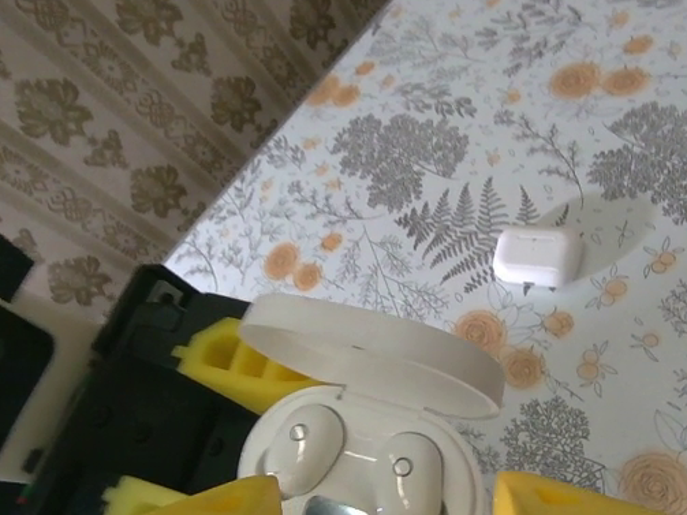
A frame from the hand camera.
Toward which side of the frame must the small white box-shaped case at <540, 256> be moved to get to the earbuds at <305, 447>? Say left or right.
Left.
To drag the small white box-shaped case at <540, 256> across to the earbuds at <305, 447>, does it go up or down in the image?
Down.
